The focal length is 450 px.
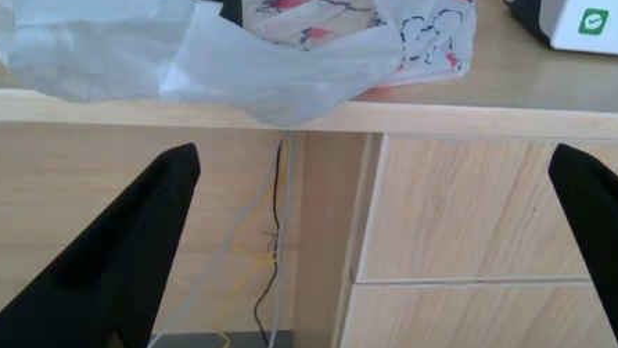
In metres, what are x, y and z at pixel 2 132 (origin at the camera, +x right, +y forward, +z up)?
(-0.496, 0.763, 0.067)

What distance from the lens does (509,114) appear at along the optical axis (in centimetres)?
24.5

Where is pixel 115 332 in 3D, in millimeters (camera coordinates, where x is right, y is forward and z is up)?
(-34, 82, -28)

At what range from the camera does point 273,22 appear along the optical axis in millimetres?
311

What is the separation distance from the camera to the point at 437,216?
30.0 cm

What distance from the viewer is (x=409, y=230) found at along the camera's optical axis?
1.009ft

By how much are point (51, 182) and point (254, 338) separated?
55.9 centimetres

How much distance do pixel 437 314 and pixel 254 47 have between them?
29.7 cm

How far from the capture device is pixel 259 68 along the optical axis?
0.15 meters

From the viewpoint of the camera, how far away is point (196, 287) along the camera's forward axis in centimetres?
99.5

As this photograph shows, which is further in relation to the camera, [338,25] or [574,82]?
[338,25]

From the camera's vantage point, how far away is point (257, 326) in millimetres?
1100

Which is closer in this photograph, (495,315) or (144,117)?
(144,117)

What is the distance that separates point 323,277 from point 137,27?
366 mm

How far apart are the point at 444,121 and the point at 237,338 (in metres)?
0.96

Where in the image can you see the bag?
[261,43]

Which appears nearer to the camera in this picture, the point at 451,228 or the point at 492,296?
the point at 451,228

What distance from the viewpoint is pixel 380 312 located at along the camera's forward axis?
360mm
